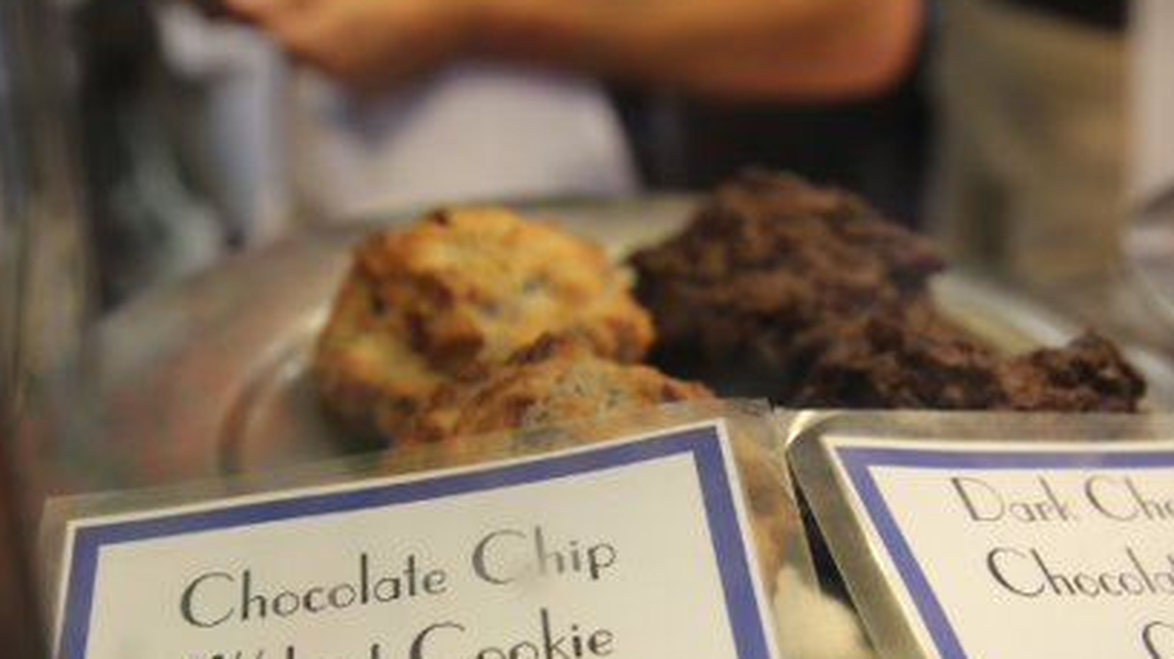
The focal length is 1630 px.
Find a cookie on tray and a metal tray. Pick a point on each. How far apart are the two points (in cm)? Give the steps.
Cookie on tray: pixel (965, 372), depth ≈ 42.5 cm
Metal tray: pixel (271, 412), depth ≈ 48.4 cm
Difference across the image ≈ 19.4 cm
Depth difference = 48.4 - 42.5 = 5.9 cm
Distance = sqrt(difference across the image^2 + depth difference^2) = sqrt(19.4^2 + 5.9^2) = 20.3 cm
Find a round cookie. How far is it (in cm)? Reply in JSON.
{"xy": [461, 309], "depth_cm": 45.8}
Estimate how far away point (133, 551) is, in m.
0.361
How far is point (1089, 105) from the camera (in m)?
0.923
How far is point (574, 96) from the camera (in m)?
0.753
